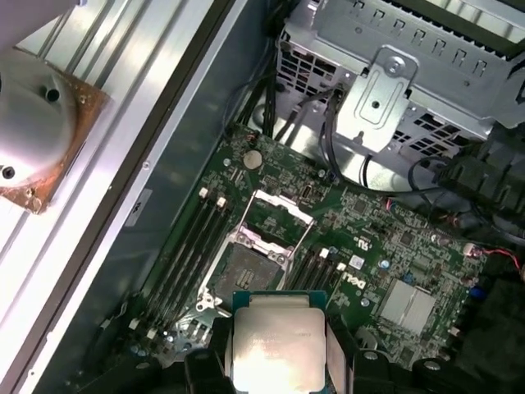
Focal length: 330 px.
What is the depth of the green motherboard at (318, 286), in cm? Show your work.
Actual span ~ 29.8 cm
Edge pixels: (180, 217), (440, 347)
Span in the image = sqrt((440 - 180)**2 + (347 - 217)**2) = 291 px
Distance = focal length * actual span / span in the image = 330 * 29.8 / 291 = 33.8 cm
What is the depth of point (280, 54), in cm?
30.1
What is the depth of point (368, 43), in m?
0.271
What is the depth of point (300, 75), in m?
0.322
